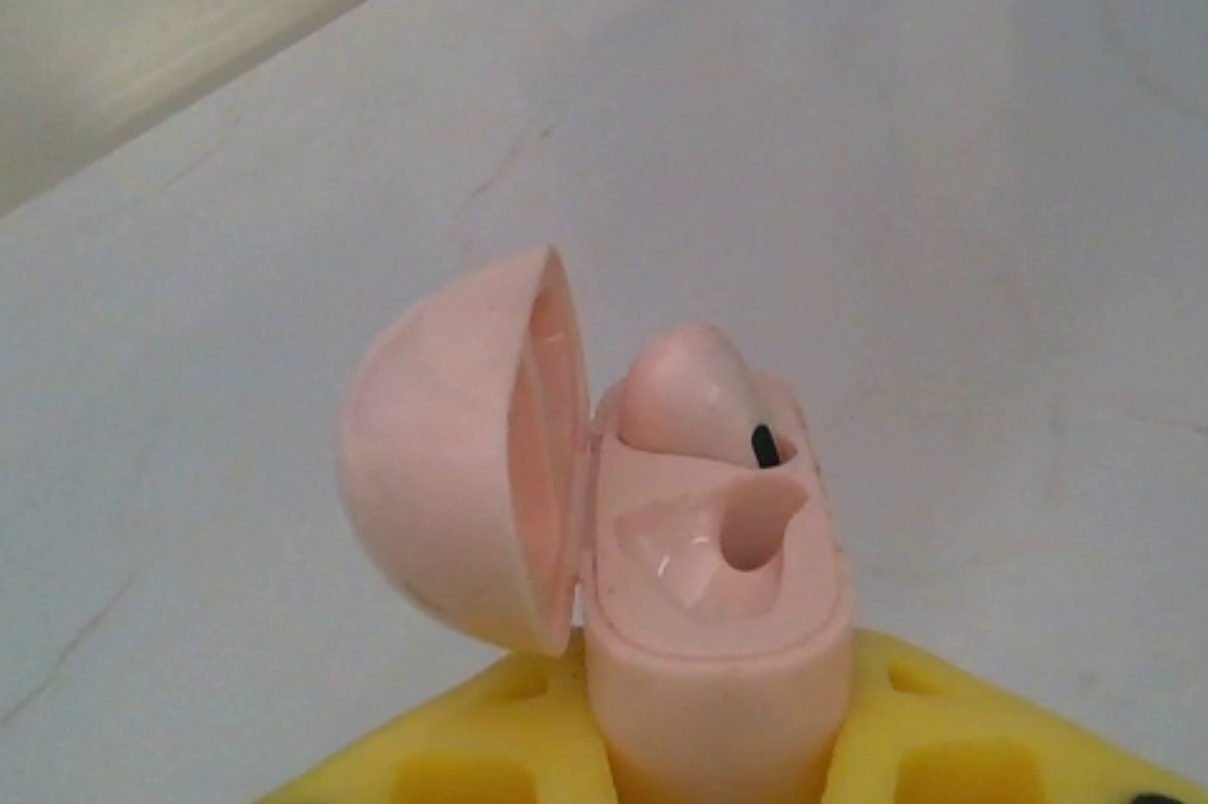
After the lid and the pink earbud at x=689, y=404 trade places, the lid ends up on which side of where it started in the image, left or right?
Right
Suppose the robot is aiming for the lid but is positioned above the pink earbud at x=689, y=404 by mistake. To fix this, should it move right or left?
Left
